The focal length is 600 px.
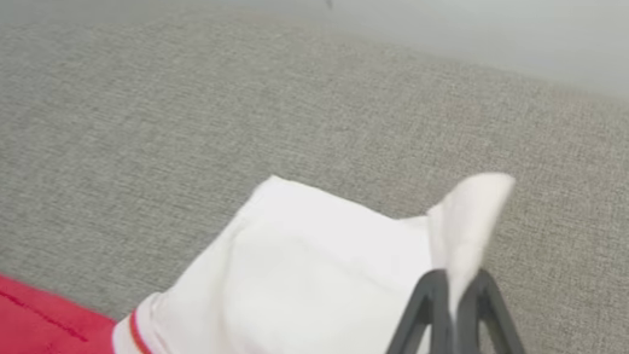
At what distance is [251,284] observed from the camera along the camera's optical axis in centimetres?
17.2

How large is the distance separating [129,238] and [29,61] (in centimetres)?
13.1

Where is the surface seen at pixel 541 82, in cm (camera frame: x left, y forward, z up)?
(-11.4, 29.5, 5.0)

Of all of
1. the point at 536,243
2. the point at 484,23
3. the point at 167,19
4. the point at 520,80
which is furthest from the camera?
the point at 484,23

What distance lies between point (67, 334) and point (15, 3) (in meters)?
0.224

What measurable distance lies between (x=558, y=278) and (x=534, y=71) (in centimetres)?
29.7

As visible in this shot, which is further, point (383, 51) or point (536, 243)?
point (383, 51)

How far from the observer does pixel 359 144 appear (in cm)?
26.5

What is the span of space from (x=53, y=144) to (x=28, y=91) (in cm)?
4.2

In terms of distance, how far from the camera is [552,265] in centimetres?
20.7

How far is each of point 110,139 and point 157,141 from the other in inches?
0.74

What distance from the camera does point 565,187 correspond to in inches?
9.26

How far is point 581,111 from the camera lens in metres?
0.276

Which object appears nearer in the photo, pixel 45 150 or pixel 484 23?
pixel 45 150

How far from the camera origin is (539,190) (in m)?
0.235

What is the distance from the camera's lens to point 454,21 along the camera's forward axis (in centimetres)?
46.6

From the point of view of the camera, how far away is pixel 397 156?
0.257m

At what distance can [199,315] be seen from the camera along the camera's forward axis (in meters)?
0.181

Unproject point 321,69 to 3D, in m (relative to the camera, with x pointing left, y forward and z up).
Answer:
(-0.005, 0.313, 0.053)

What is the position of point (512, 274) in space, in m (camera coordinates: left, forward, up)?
(-0.071, 0.206, -0.034)

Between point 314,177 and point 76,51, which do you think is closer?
point 314,177

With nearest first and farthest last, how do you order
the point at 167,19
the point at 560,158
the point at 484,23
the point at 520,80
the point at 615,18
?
the point at 560,158 < the point at 520,80 < the point at 167,19 < the point at 615,18 < the point at 484,23

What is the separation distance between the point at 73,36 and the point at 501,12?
0.277m
